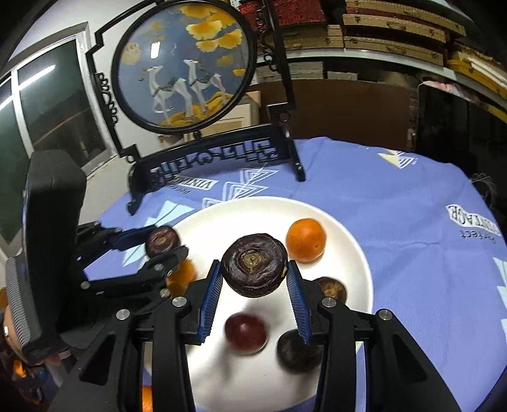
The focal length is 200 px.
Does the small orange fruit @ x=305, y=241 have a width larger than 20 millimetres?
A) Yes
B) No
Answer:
A)
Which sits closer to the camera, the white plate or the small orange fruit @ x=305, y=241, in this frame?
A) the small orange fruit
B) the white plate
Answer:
B)
